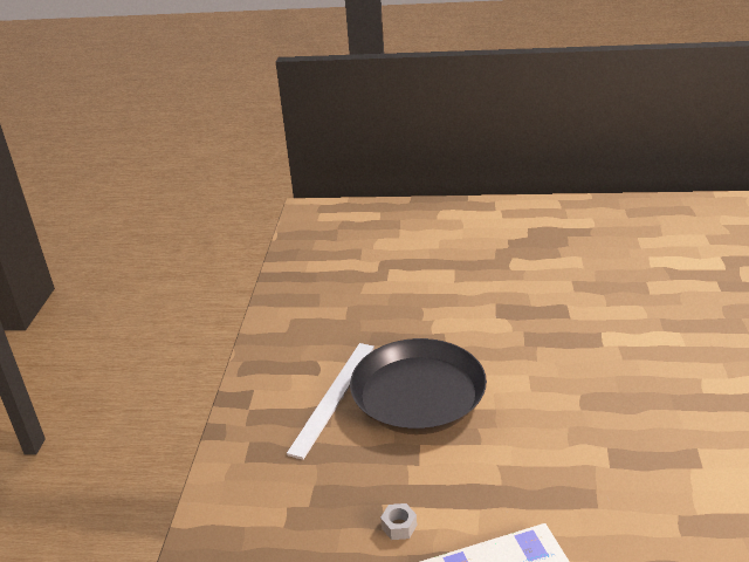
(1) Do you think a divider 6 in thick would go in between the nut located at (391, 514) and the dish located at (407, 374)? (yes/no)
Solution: No
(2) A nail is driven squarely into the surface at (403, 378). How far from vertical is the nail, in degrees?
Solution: 0°
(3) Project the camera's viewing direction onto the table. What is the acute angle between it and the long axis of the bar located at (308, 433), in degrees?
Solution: 25°
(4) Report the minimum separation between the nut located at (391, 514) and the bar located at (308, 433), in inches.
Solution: 4 in
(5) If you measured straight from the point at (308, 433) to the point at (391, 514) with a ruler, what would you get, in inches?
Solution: 5 in
